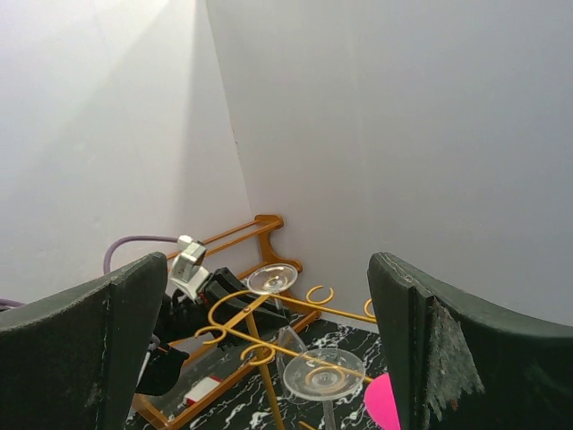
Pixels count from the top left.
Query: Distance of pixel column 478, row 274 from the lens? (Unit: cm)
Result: 71.7 centimetres from the camera.
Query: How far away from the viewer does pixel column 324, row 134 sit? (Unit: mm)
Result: Roughly 836 millimetres.
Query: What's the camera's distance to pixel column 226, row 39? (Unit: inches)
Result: I'd estimate 35.9 inches.
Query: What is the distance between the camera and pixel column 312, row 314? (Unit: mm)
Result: I'd estimate 983 millimetres.
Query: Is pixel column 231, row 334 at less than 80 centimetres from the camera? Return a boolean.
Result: true
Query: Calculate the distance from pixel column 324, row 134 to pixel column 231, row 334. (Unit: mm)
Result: 526 millimetres
